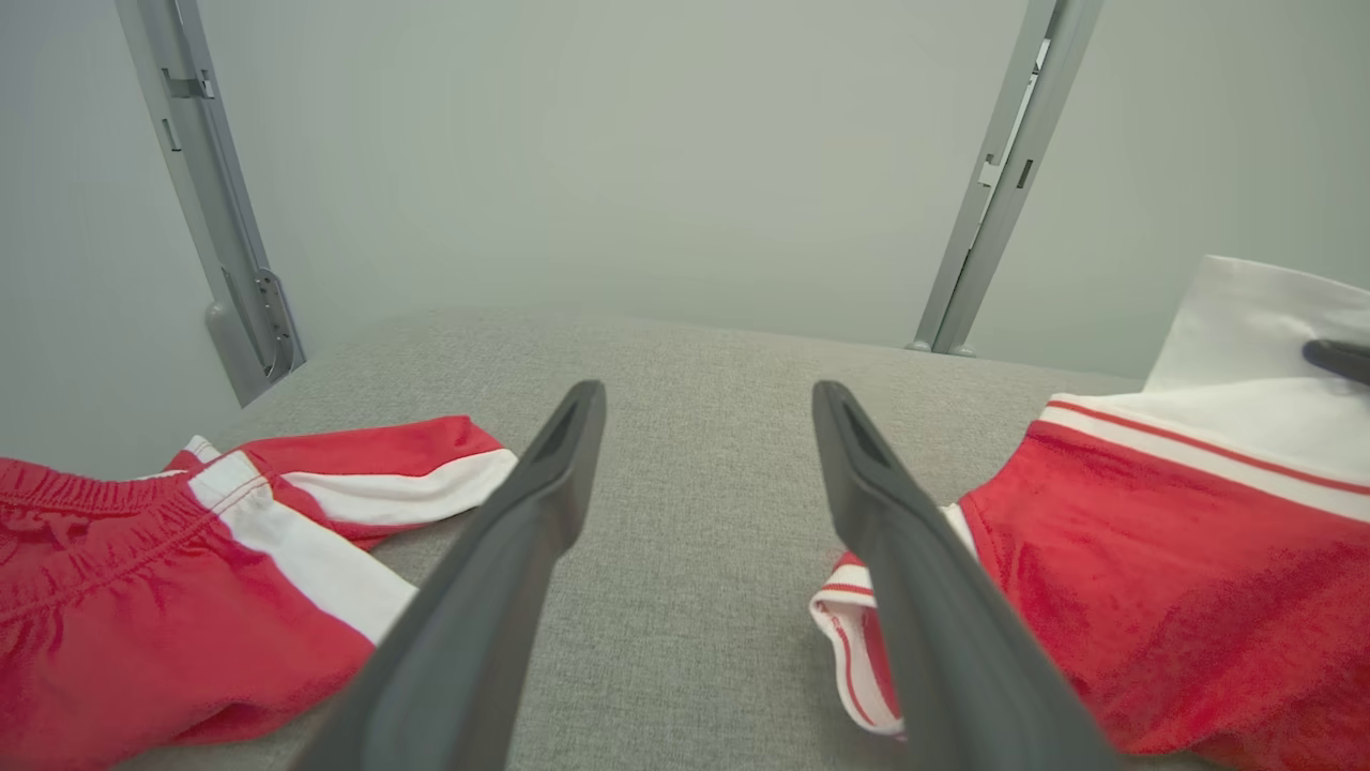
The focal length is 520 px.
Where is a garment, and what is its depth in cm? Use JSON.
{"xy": [201, 603], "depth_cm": 16.6}
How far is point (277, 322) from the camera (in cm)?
81.7
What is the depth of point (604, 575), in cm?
23.0
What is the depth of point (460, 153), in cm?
67.2
